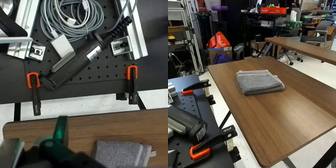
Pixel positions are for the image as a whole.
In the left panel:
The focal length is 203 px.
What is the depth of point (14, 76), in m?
0.521
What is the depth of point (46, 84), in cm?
48.9
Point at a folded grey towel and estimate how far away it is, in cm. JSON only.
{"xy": [120, 152], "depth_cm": 61.8}
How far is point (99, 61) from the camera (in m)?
0.554
